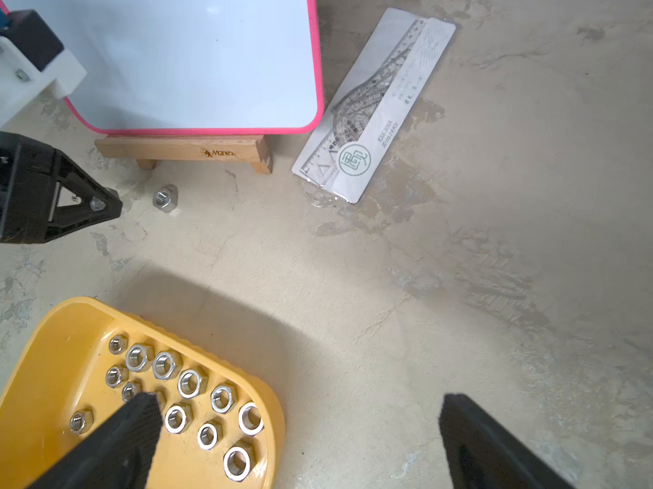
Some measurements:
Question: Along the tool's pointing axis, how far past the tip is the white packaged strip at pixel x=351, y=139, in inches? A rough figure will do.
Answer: ~10 inches

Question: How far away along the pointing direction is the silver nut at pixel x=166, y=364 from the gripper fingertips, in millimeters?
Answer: ~157 millimeters

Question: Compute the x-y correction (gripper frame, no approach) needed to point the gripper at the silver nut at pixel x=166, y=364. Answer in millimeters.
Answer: left by 136 millimeters; down by 151 millimeters

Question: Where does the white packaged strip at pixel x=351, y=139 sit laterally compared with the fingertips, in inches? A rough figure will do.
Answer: right by 2 inches

